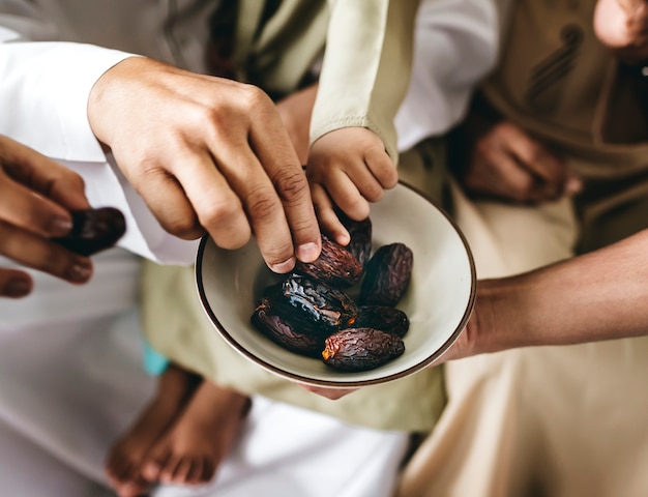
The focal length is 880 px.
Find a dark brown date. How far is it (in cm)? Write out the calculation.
Location: (361, 349)
Edge pixels: (322, 352), (404, 345)
Apparent size = √((404 - 322)² + (352 - 345)²) = 82 px
True size ≈ 4.3 cm
Depth = focal length · true size / apparent size = 880 · 4.3 / 82 = 46.1 cm
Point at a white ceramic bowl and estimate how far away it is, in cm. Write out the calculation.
Location: (421, 299)
Edge pixels: (208, 316), (473, 274)
Apparent size = √((473 - 208)² + (316 - 274)²) = 268 px
True size ≈ 14.5 cm
Depth = focal length · true size / apparent size = 880 · 14.5 / 268 = 47.6 cm
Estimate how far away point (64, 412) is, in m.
0.692
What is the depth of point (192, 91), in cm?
44.1
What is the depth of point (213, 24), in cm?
65.5
